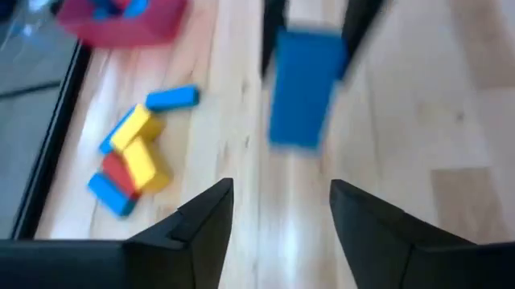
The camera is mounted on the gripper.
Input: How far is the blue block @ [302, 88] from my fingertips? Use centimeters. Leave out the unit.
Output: 5.0
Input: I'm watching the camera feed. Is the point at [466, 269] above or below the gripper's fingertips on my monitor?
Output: below
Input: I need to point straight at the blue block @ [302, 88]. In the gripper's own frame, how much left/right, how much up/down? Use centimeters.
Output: right 1.0, up 3.9
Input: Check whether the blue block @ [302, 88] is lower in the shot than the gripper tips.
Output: no
